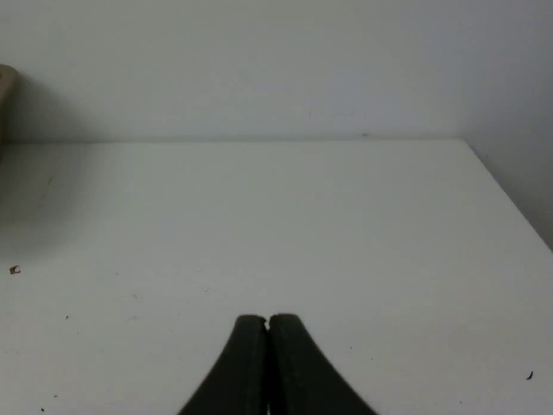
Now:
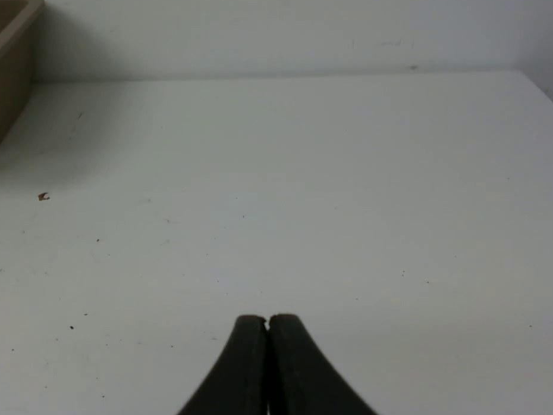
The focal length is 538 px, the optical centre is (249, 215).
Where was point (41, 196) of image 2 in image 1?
[12, 270]
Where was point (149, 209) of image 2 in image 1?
[117, 283]
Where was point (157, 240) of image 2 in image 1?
[124, 316]
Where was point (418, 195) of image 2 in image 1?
[366, 268]
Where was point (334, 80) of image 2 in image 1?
[293, 145]
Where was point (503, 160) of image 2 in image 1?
[444, 232]
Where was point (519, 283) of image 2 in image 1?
[452, 358]
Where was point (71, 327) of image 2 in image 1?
[41, 409]
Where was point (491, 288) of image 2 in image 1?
[428, 364]
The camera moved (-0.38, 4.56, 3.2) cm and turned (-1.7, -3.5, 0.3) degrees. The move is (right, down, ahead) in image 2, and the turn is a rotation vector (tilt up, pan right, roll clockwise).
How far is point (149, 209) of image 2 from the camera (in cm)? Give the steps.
Same point in image 1: (117, 283)
Lens distortion: small
Corrected for the turn = (117, 283) rotated by (1.7, 3.5, -0.3) degrees = (152, 267)
Parallax in y = 267 − 209 = 58 px
Pixels from centre = 267 − 215 = 52 px
Depth = (focal length × move down − pixels from centre × move ahead) / parallax = (538 × 4.56 − 52 × 3.2) / 58 = (2453.28 − 166.4) / 58 = 2286.88 / 58 = 39.4 cm
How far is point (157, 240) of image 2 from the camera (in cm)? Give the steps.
Same point in image 1: (124, 316)
Lens distortion: small
Corrected for the turn = (124, 316) rotated by (1.7, 3.5, -0.3) degrees = (159, 299)
Parallax in y = 299 − 240 = 59 px
Pixels from centre = 299 − 215 = 84 px
Depth = (focal length × move down − pixels from centre × move ahead) / parallax = (538 × 4.56 − 84 × 3.2) / 59 = (2453.28 − 268.8) / 59 = 2184.48 / 59 = 37.0 cm
